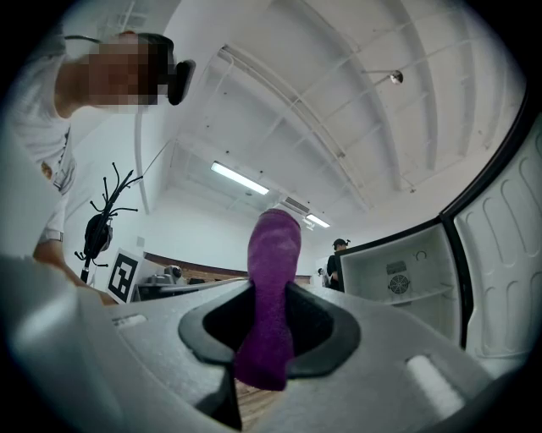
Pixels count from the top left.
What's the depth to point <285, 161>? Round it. ~282 cm
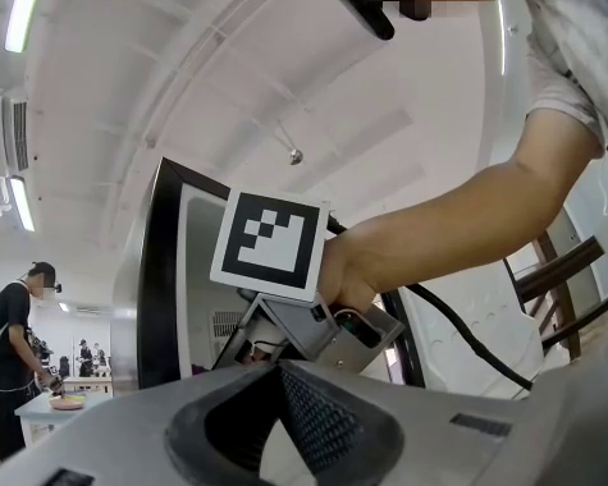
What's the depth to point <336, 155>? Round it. ~315 cm
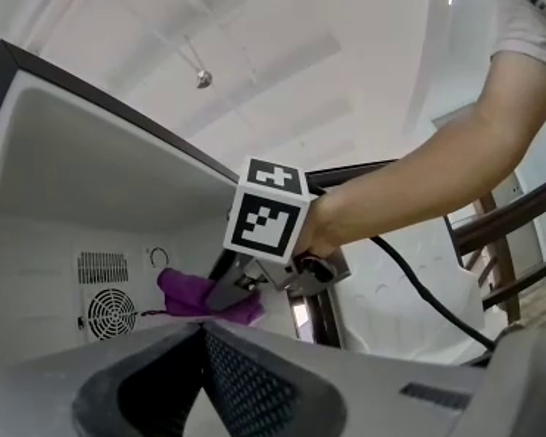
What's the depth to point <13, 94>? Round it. ~6 cm
